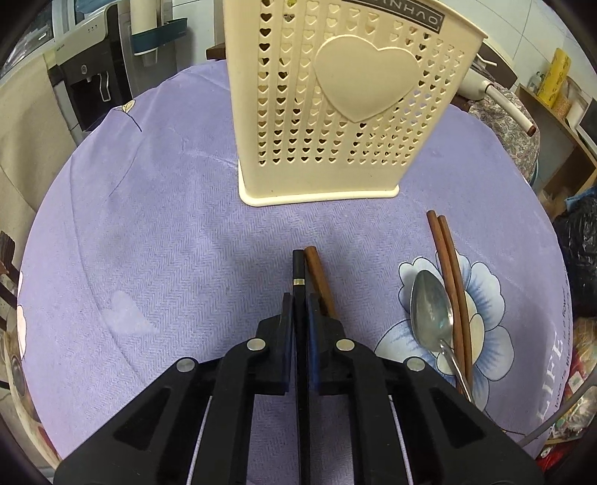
The black chopstick at column 298, row 268: less than 31 centimeters from camera? (Y/N) -> Y.
Relative to the camera, is the cream heart-pattern utensil holder at column 335, row 112 farther off than the brown chopstick at column 317, row 272? (Y/N) -> N.
how far away is the purple tablecloth at column 149, row 242 from the camera in this shot
Measure in centimeters. A rough figure will do. -> About 14 centimeters.
Which one is more in the foreground, the metal spoon at column 429, row 310 or point column 228, row 90? -> The metal spoon at column 429, row 310.
